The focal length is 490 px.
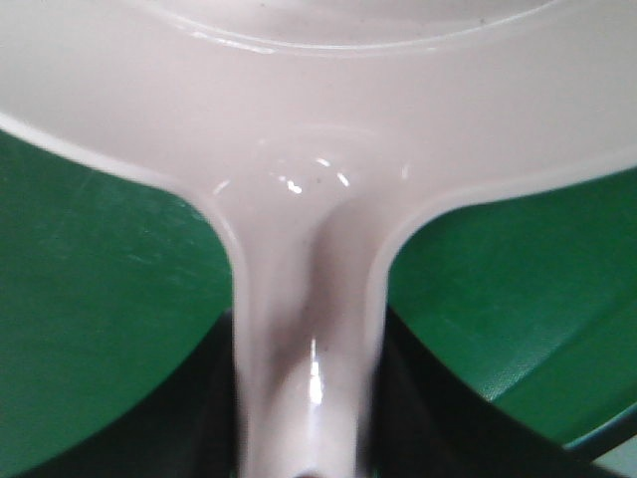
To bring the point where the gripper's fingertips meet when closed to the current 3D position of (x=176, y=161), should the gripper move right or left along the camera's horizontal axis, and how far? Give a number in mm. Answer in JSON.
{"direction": "left", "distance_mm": 28}

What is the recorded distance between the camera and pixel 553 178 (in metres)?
0.128

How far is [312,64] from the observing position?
4.67 inches

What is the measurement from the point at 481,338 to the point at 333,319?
0.323ft

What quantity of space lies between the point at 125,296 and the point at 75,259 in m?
0.024

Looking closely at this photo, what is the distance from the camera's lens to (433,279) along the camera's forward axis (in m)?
0.177

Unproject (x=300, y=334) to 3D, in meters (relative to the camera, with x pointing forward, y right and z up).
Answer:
(0.105, -0.001, -0.025)

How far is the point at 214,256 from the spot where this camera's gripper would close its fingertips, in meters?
0.061

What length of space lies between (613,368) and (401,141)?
0.143m

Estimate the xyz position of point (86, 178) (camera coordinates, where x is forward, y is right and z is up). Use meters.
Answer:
(0.154, -0.068, 0.012)

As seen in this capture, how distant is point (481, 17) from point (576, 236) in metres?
0.086

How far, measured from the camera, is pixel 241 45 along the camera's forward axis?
0.121m

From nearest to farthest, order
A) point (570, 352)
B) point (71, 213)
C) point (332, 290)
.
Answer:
1. point (332, 290)
2. point (71, 213)
3. point (570, 352)

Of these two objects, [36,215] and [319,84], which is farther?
[36,215]

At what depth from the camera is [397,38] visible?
12.1 centimetres

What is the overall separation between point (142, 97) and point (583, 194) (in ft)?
0.433

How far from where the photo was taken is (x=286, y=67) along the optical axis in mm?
119

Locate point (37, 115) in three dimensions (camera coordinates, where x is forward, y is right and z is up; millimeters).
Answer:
(108, -58, 22)

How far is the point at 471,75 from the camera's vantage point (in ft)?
0.364

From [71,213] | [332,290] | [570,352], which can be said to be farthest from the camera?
[570,352]

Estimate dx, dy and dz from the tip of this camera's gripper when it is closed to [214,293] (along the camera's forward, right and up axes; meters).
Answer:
(0.063, -0.034, 0.002)

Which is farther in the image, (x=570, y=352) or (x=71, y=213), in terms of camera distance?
(x=570, y=352)

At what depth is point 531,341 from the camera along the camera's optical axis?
0.606 feet

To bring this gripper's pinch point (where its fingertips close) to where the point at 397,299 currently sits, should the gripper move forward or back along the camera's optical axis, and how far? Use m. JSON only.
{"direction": "forward", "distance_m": 0.061}

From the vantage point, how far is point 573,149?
111 millimetres

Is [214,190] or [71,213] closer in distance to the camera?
[214,190]

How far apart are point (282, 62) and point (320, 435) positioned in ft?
0.280
